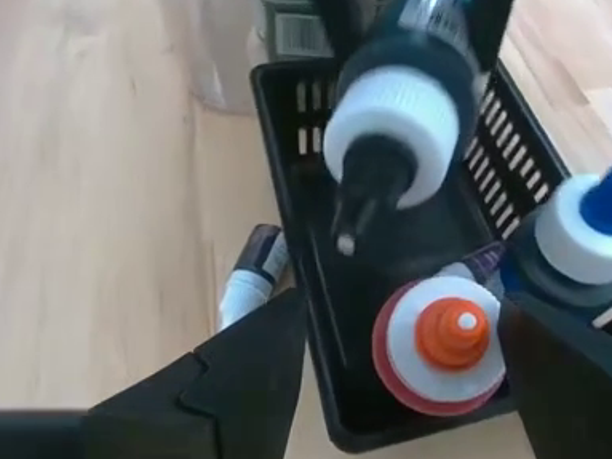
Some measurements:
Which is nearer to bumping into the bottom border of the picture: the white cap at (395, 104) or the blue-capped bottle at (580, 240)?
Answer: the blue-capped bottle
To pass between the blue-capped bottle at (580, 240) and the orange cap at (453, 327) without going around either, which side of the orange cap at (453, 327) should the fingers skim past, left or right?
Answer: right
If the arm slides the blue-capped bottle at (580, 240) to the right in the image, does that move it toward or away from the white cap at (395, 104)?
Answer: away from
